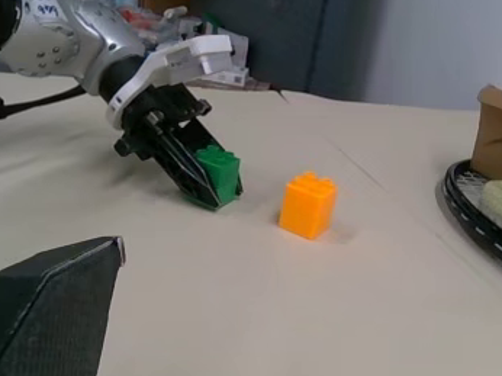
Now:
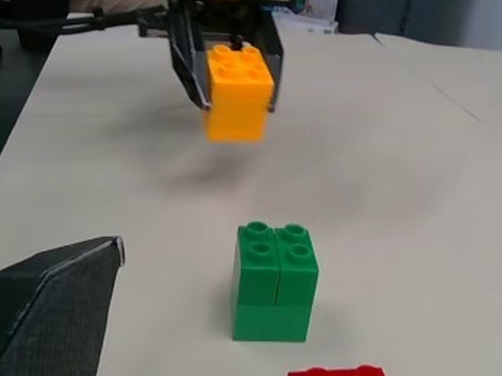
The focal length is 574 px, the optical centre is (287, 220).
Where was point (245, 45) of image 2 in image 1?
moved
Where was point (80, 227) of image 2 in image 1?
out of view
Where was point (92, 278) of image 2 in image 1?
on the gripper
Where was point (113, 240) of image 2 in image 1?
on the gripper
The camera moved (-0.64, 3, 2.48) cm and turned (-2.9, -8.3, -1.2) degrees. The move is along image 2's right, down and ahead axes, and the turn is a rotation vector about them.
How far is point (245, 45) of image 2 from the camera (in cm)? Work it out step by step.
In image 1: it moved, so can't triangulate
Estimated depth ≈ 32.9 cm
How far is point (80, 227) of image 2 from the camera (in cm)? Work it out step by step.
In image 1: out of view, so can't triangulate
Estimated depth ≈ 29.7 cm
